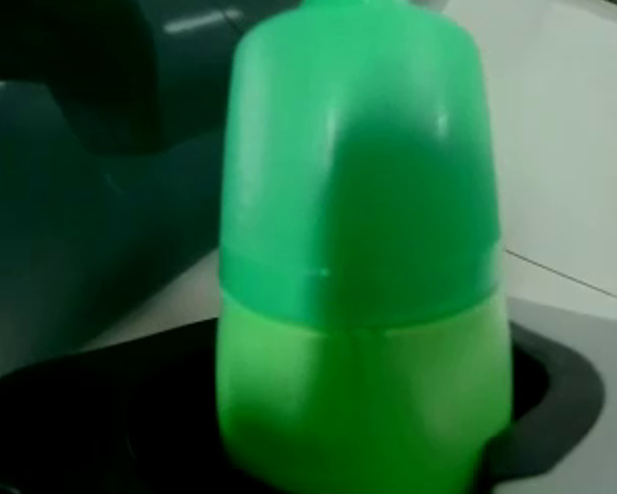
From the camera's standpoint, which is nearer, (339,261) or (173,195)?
(339,261)

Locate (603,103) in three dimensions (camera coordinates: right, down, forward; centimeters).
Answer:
(50.0, -20.4, 34.2)

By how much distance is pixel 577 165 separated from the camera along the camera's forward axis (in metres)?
0.271

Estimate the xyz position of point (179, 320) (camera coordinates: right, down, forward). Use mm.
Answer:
(-86, 52, 214)

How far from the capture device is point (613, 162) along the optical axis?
26.9 cm

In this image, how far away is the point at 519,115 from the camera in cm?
32.4

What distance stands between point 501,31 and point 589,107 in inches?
13.17

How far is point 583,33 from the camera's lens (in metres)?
0.542

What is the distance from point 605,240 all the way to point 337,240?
0.315 metres

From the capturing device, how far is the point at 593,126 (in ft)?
1.013

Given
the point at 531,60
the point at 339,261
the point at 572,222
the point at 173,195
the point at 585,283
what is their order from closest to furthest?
the point at 339,261
the point at 173,195
the point at 585,283
the point at 572,222
the point at 531,60

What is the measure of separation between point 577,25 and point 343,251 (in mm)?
1219

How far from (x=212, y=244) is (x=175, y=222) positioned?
0.051m

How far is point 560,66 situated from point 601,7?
4.630 feet

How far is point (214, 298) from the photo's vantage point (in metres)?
0.222

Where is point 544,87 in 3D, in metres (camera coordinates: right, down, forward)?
(0.385, -0.236, 0.365)

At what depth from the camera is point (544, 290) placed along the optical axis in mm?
207

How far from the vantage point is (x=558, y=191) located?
0.834 ft

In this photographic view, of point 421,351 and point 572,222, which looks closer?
point 421,351

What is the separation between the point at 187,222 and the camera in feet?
0.613

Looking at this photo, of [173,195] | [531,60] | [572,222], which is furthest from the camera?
[531,60]

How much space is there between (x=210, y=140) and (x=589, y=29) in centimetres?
120.4

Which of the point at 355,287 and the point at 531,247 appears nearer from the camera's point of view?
the point at 355,287
